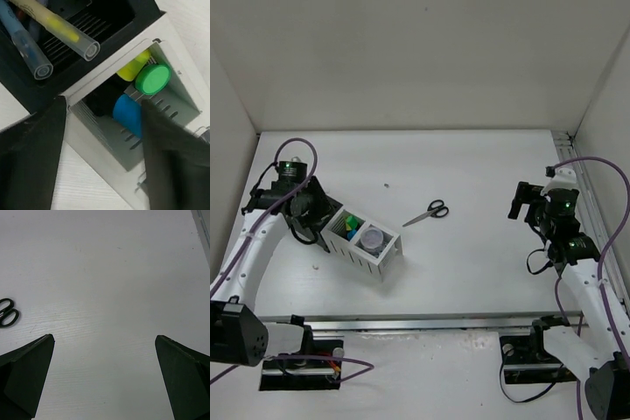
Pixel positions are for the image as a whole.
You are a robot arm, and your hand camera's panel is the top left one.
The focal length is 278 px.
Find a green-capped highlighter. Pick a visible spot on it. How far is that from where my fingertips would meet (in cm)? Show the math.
Where the fingertips would meet: at (102, 102), depth ≈ 14.9 cm
Green-capped highlighter: at (152, 79), depth ≈ 19.9 cm
Forward = object depth - fingertip depth = 19.9 - 14.9 = 5.0 cm
Right of the fingertips ≈ 3.5 cm
Down from the fingertips ≈ -1.1 cm
Distance = sqrt(forward^2 + right^2 + down^2) = sqrt(5.0^2 + 3.5^2 + (-1.1)^2) = 6.2 cm
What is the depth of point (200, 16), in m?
0.339
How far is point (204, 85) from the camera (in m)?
0.209
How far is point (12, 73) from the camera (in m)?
0.161
